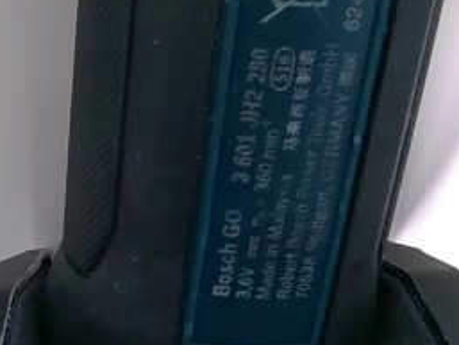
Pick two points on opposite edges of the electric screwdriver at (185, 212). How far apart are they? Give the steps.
Actual span ≈ 3.3 cm
Opposite edges: (66, 201), (386, 231)
Span in the image = √((386 - 66)² + (231 - 201)²) = 321 px
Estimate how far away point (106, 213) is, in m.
0.070
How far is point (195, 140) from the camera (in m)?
0.064
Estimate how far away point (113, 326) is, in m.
0.073
